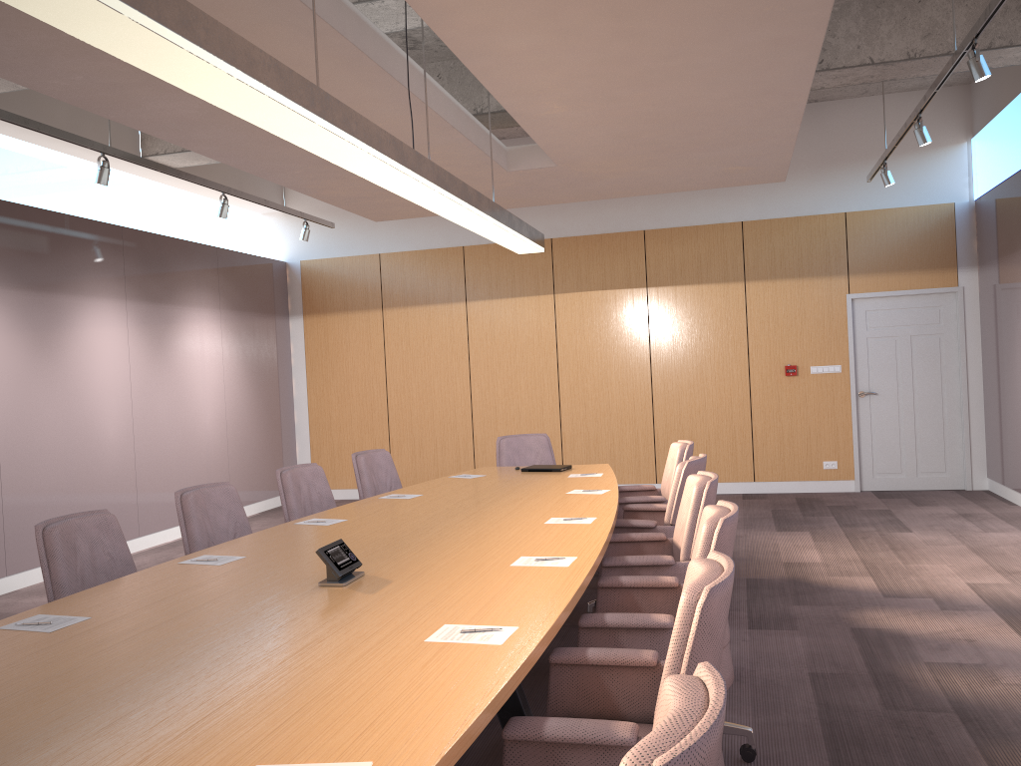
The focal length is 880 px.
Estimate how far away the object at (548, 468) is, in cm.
661.0
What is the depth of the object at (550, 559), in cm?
347.0
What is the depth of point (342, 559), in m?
3.25
